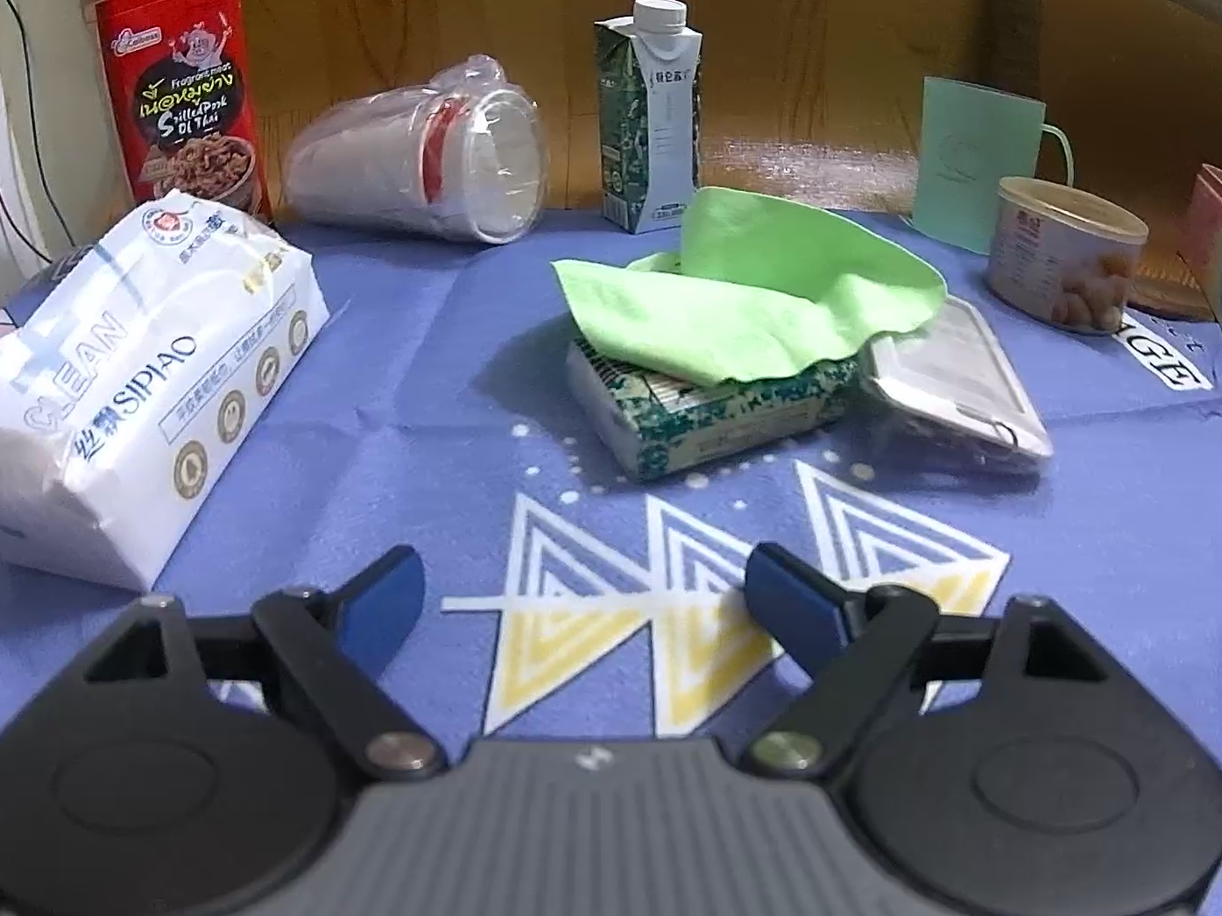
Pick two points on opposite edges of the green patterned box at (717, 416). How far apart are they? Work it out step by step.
Physical span ≈ 7.8 cm
Edge pixels: (580, 406), (827, 424)
Apparent span = sqrt((827 - 580)^2 + (424 - 406)^2) = 248 px
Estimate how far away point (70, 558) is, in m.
0.14
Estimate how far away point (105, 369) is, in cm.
15.1
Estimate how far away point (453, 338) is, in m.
0.26
